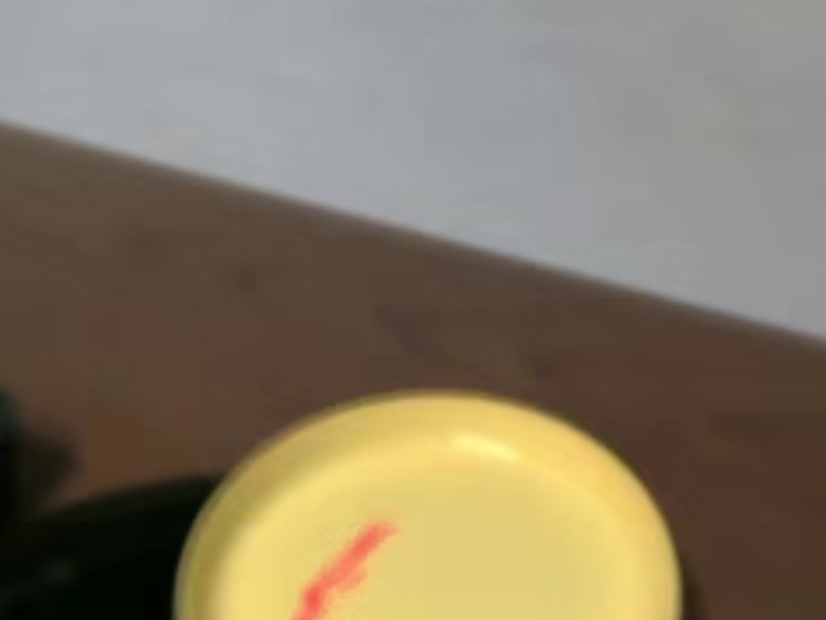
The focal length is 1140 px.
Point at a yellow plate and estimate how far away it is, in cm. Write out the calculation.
Location: (428, 586)
Edge pixels: (176, 600), (677, 600)
Size in the image = 677 - 176 = 501 px
Real size: about 18.2 cm
Distance from the camera = focal length * real size / size in the image = 1140 * 18.2 / 501 = 41.4 cm
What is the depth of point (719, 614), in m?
0.45
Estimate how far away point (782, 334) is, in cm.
64.1
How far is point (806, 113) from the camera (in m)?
0.60
